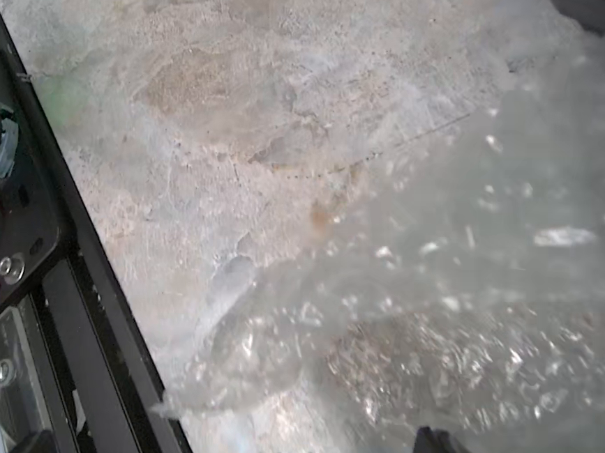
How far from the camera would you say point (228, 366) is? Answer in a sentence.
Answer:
The camera sees point (228, 366) at a depth of 18.8 cm.
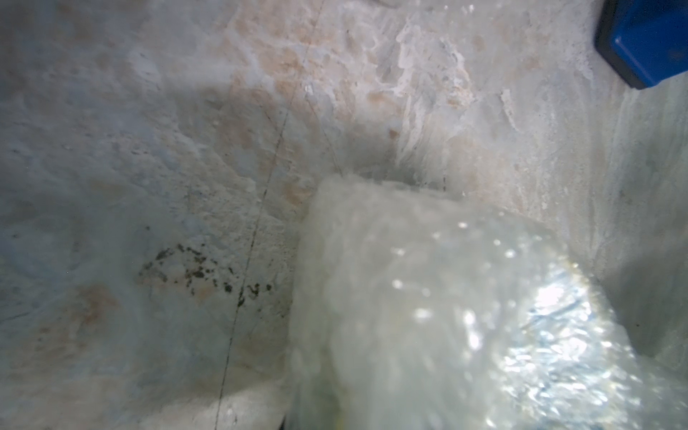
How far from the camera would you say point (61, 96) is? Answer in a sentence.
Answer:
The camera sees point (61, 96) at a depth of 7.9 cm.
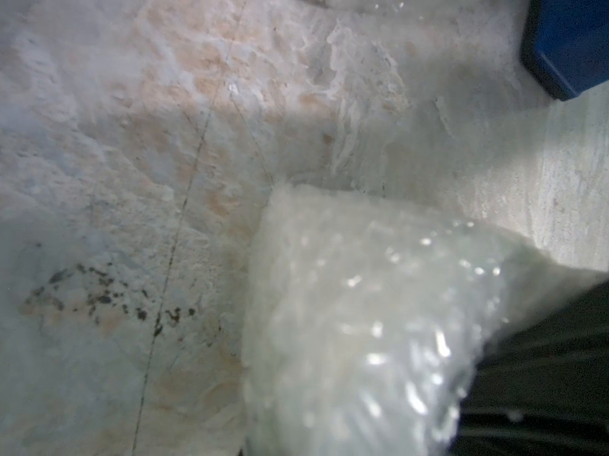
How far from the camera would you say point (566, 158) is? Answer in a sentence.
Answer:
The camera sees point (566, 158) at a depth of 21.7 cm.
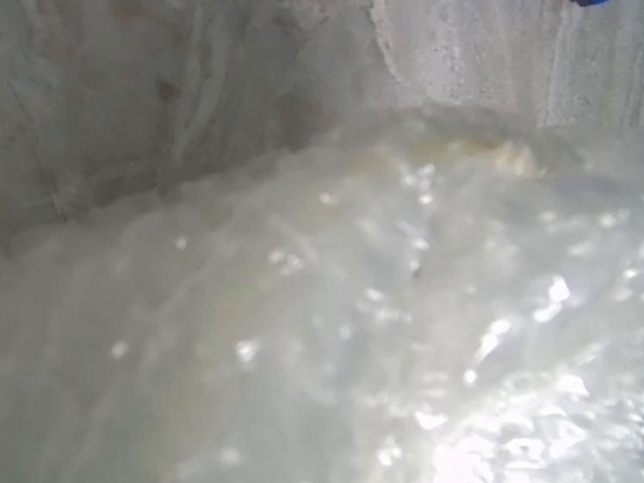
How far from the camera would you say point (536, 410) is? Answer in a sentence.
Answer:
The camera sees point (536, 410) at a depth of 11.1 cm.
